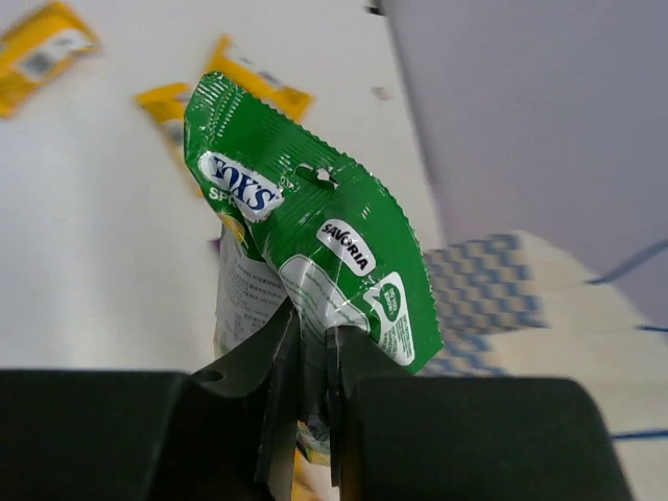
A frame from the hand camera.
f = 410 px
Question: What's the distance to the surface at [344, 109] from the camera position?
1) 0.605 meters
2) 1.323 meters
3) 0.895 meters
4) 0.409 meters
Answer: 1

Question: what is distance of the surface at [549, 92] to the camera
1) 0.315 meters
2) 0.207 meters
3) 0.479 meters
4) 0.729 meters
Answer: 3

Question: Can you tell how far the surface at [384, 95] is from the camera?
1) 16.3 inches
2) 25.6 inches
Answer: 2

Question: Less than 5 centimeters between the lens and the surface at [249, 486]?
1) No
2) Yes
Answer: 1

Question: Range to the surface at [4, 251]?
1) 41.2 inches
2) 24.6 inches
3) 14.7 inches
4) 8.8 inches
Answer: 3

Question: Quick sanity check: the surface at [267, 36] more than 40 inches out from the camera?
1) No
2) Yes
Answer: 1

